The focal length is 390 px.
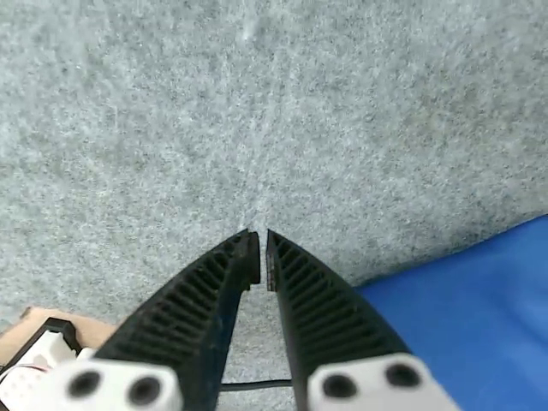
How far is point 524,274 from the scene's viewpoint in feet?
0.653

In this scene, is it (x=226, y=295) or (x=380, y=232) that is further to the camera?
(x=380, y=232)

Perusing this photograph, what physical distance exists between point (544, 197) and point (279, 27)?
0.157 m

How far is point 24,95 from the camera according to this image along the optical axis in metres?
0.181

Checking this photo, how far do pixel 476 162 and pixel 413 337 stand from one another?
3.87 inches

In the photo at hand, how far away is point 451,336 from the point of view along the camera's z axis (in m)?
0.214

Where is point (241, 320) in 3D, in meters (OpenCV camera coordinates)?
(-0.017, 0.073, 0.236)

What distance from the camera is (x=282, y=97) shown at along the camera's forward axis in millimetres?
180

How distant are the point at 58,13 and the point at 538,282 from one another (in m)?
0.260

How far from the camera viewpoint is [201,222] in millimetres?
207

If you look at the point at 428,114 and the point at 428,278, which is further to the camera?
the point at 428,278

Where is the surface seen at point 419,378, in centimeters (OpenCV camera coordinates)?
(2.9, 3.5, 7.6)

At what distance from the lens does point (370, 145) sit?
189 mm

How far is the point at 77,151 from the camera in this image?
7.58 inches

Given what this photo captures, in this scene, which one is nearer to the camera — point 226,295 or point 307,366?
point 307,366

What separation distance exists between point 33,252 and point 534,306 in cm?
27.2

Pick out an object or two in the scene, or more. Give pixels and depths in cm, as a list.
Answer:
- blue shirt (462, 317): 21.1 cm

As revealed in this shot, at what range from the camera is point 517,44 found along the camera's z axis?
0.167m
